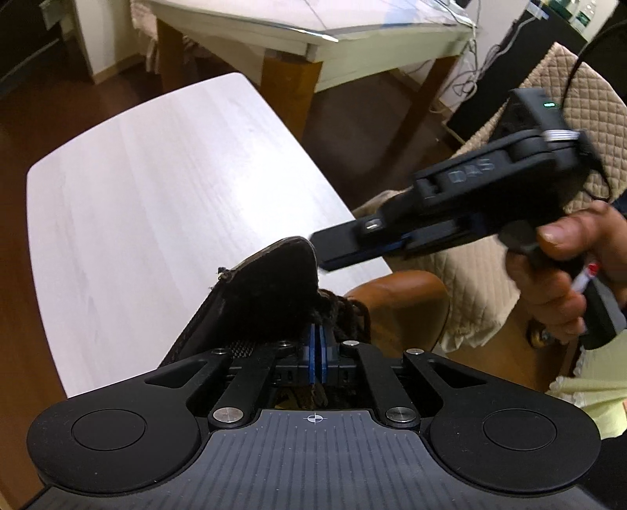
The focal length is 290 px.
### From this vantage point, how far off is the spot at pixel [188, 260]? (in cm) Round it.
27 centimetres

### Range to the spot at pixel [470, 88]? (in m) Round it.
1.03 metres

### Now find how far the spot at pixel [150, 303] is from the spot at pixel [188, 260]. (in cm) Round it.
6 centimetres

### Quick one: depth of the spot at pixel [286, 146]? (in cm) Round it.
35 centimetres

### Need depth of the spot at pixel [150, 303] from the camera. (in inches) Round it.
10 inches

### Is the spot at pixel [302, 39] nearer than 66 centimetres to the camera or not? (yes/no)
Yes

